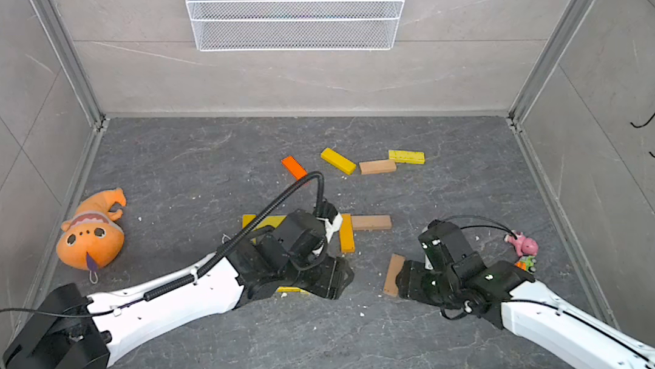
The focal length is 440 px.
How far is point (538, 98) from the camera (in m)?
1.196
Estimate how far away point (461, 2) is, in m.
1.011
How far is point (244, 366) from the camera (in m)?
0.823
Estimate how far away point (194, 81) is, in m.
1.171
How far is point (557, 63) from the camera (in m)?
1.108
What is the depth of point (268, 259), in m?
0.628
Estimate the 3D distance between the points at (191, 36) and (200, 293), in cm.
58.9
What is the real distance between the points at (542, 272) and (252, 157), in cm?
70.7
